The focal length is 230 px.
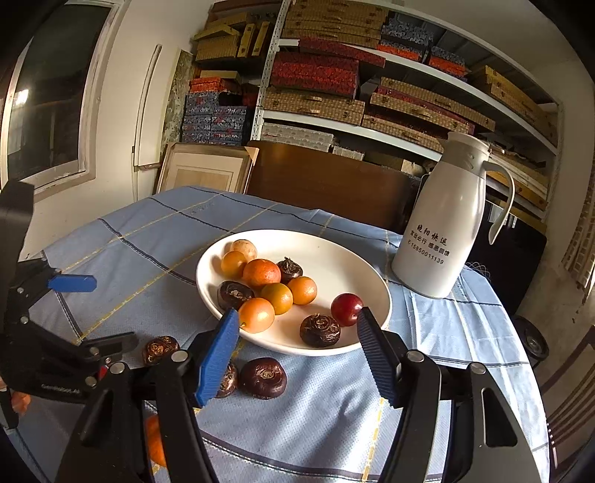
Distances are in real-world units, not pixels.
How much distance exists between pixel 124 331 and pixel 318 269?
29.7 centimetres

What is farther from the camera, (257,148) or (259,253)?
(257,148)

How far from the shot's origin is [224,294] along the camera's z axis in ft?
0.790

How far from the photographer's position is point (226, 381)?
0.162 meters

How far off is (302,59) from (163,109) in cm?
92.9

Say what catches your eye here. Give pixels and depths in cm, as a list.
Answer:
- white thermos jug [446,219]: 32.0 cm
- chestnut [263,378]: 17.5 cm
- white plate [350,256]: 38.2 cm

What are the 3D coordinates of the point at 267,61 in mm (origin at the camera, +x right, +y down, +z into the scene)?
(-175, -1072, 934)

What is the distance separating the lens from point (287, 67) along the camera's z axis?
2.832ft

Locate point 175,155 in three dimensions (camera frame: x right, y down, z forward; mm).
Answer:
(-792, -622, 1214)

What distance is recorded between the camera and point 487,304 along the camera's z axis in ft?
1.149

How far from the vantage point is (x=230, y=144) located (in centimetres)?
127.0

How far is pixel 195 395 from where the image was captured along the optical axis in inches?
2.38

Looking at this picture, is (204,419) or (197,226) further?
(197,226)

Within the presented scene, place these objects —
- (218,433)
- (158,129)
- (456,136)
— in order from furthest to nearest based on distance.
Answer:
(158,129)
(456,136)
(218,433)

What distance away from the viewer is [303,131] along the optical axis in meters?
1.118

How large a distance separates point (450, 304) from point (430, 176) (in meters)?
0.244

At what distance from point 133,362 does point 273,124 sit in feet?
4.194

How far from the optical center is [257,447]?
0.131 m
